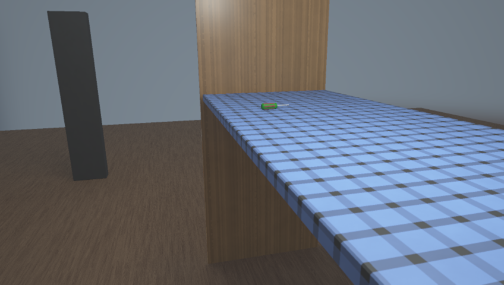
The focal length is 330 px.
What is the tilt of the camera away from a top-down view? ~75 degrees
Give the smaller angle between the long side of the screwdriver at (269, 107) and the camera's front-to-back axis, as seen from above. ~70 degrees
